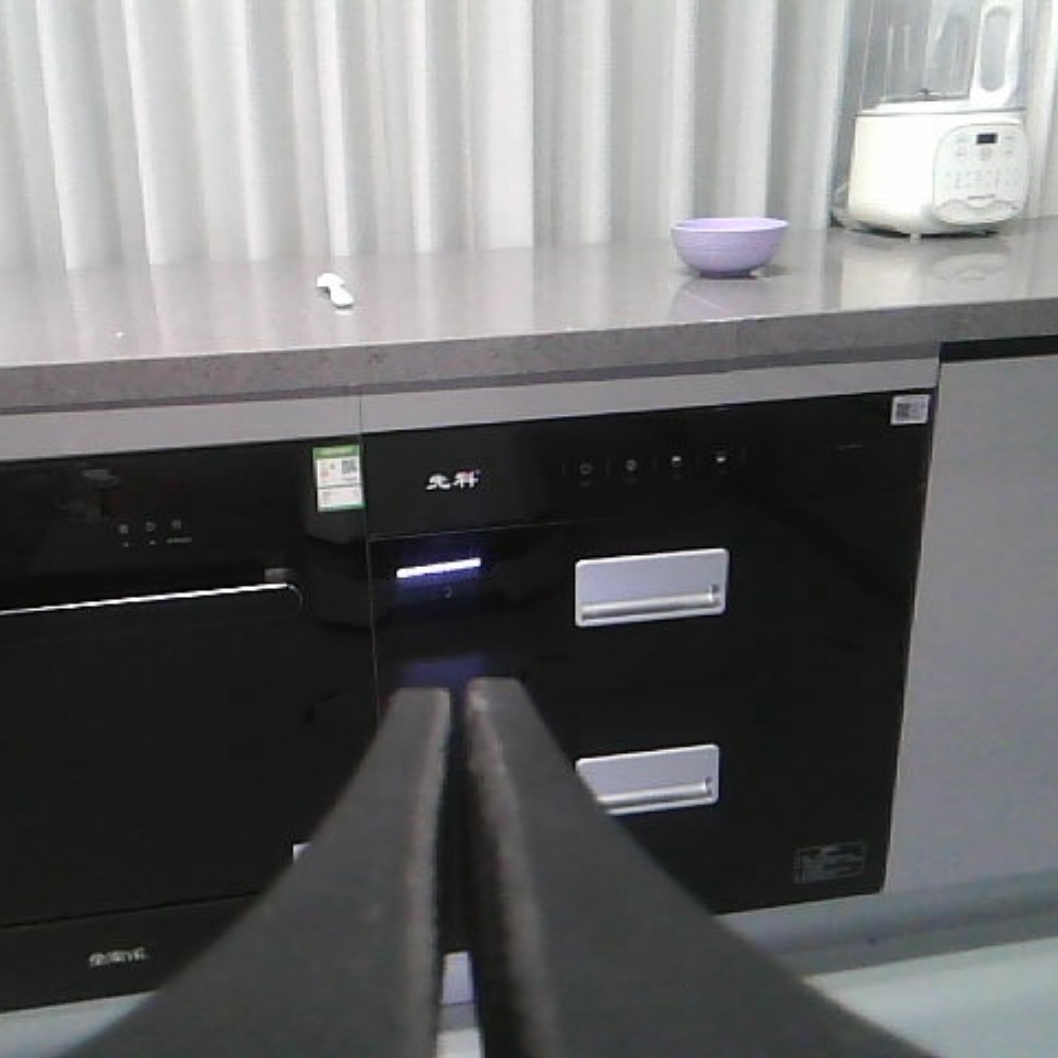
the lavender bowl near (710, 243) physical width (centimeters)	6.4
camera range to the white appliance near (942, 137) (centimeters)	149.1
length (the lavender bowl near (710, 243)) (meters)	0.118
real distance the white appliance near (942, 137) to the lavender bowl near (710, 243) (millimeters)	449
